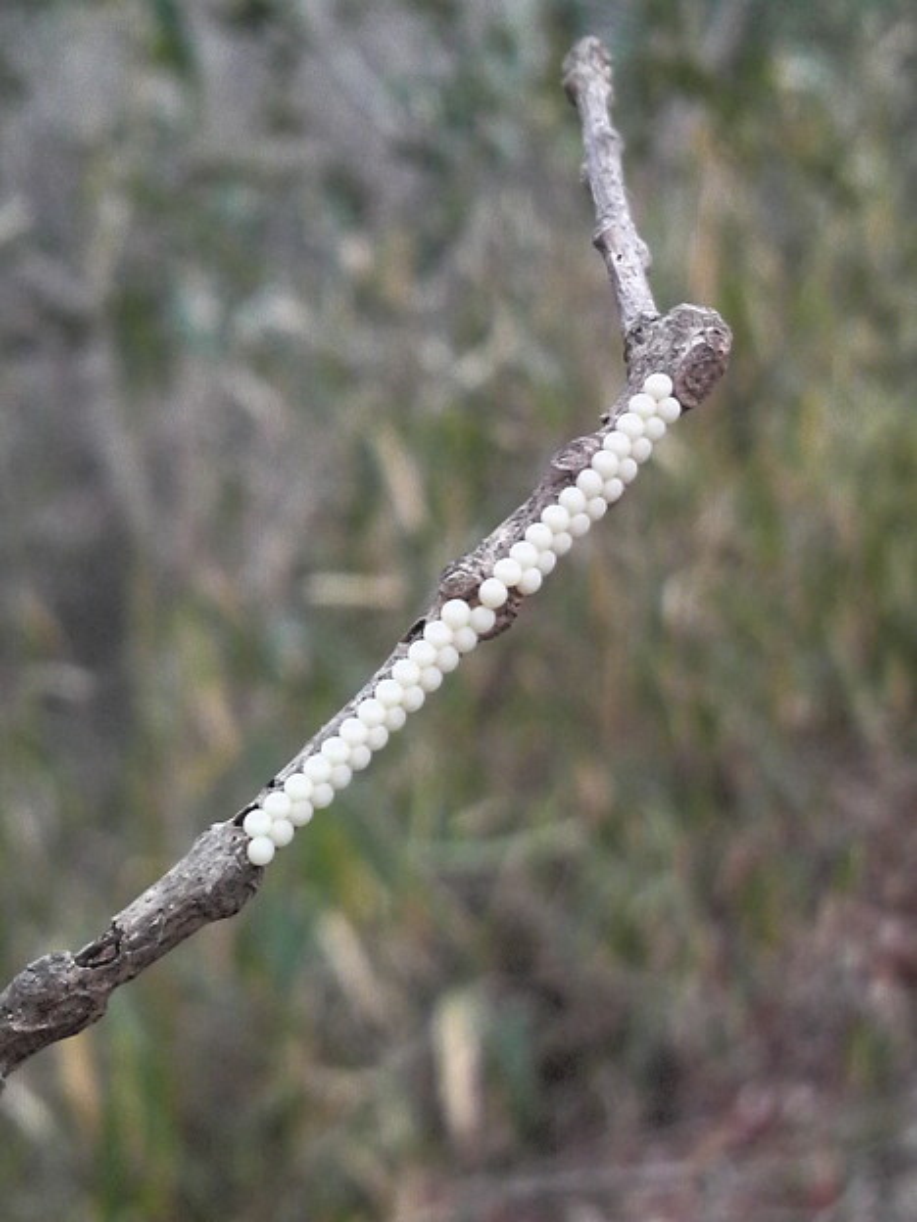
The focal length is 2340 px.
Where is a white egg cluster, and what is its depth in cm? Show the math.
Location: (463, 621)
Edge pixels: (251, 860), (671, 378)
Apparent size = √((671 − 251)² + (860 − 378)²) = 639 px
True size ≈ 3.9 cm
Distance from the camera = focal length × true size ÷ apparent size = 2340 × 3.9 ÷ 639 = 14.3 cm
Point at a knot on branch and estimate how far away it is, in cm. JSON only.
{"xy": [680, 349], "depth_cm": 14.4}
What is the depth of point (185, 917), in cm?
13.4
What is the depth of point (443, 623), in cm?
14.2
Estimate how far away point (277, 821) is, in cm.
13.7
